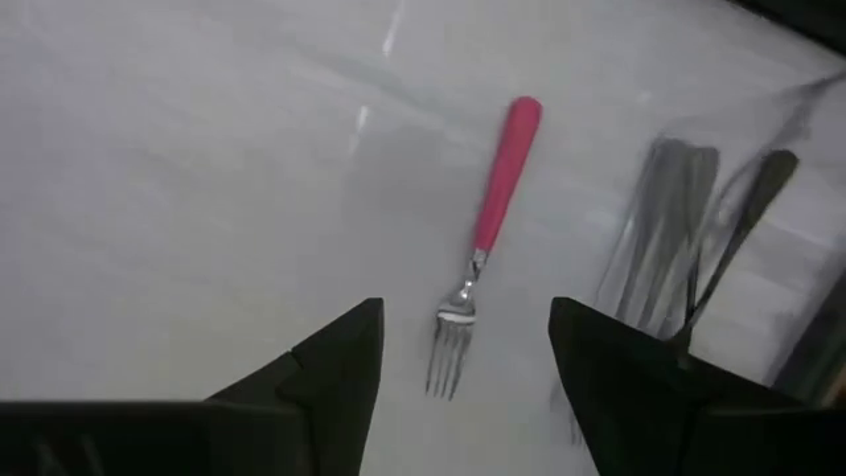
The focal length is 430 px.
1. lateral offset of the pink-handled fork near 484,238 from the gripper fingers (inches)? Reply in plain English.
The TCP must translate sideways to align with the pink-handled fork near 484,238, by 1.0in right.
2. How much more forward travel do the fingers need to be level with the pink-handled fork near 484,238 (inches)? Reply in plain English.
The axial distance from the jaws to the pink-handled fork near 484,238 is 6.1in.
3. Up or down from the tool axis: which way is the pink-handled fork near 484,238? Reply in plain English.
To aim directly at the pink-handled fork near 484,238, the end effector must shift, in its own frame, down.
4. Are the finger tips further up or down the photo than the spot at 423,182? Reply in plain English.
The finger tips are further down in the photo.
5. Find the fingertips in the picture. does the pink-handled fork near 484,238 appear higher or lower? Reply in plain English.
In the picture, the pink-handled fork near 484,238 appears higher than the fingertips.
